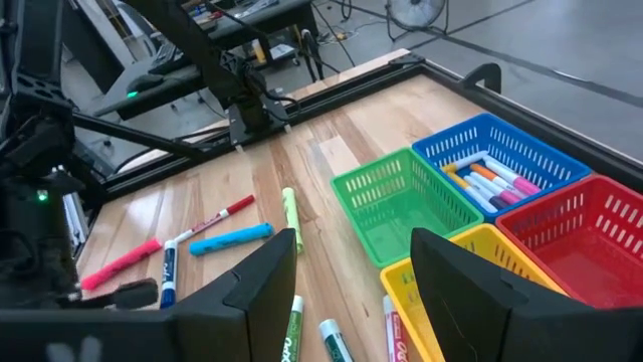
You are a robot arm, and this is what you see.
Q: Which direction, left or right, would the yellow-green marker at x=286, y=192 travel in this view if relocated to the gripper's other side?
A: right
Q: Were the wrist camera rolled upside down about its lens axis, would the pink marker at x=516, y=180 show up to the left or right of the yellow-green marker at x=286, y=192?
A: left
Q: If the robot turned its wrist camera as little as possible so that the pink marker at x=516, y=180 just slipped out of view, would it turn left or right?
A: left
